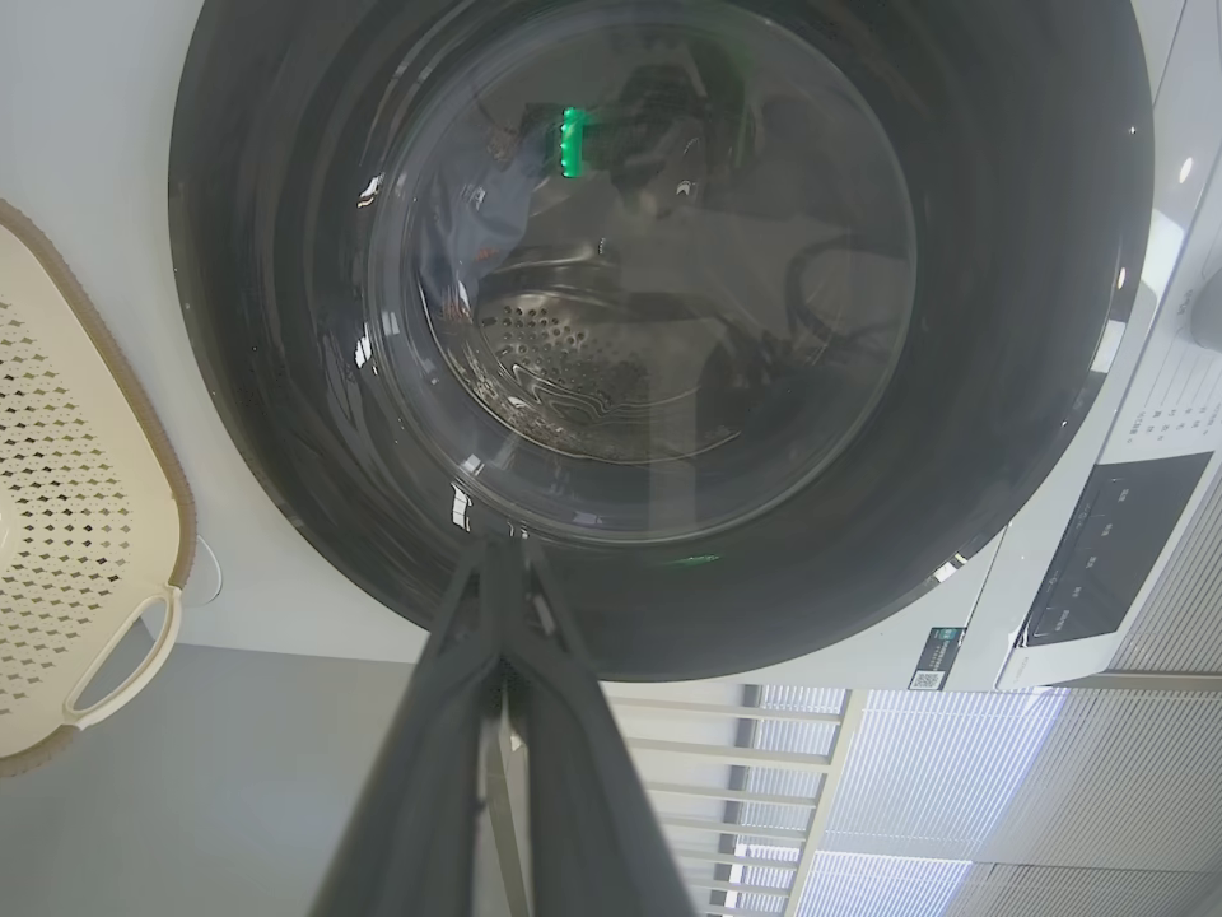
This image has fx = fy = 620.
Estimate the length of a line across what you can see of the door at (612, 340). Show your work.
Physical size ≈ 44.1 cm
Edges: (192, 340), (1095, 340)
Apparent size = 1095 − 192 = 903 px
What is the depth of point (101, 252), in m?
0.368
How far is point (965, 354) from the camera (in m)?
0.293
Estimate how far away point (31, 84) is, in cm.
32.5
